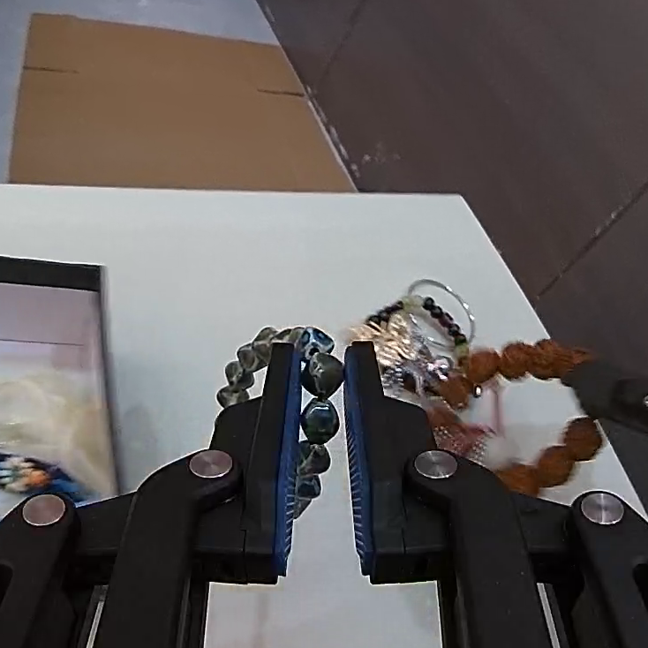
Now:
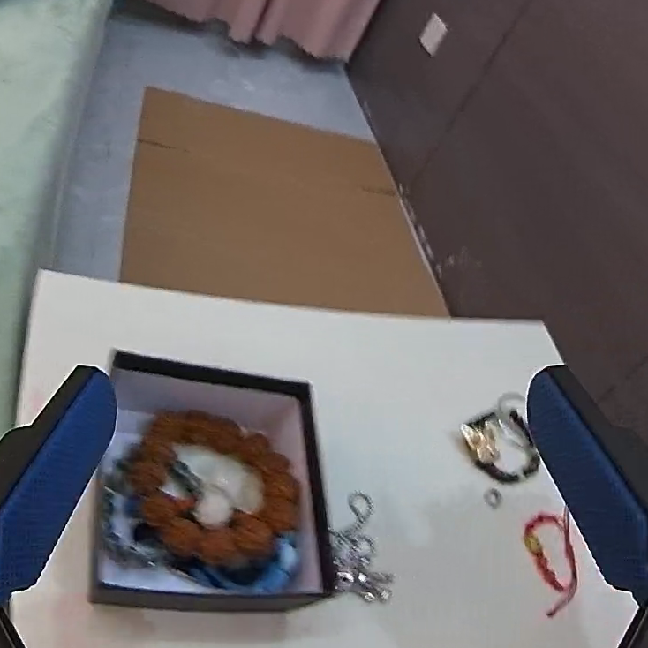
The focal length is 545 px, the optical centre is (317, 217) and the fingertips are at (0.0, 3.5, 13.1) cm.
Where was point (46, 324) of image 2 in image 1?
out of view
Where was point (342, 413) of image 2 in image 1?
[190, 315]
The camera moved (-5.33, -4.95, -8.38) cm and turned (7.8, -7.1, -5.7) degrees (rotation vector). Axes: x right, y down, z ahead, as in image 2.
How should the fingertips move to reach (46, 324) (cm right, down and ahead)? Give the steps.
In image 1: out of view, so can't triangulate
Estimated depth ≈ 29.2 cm
Right of the camera ≈ -16.2 cm
Down from the camera ≈ 6.4 cm
From the fingertips = (right, down, depth) − fingertips = (-16.2, 6.4, 29.2) − (0.0, 3.5, 13.1) = (-16.2, 2.9, 16.1) cm
Between the fingers? no
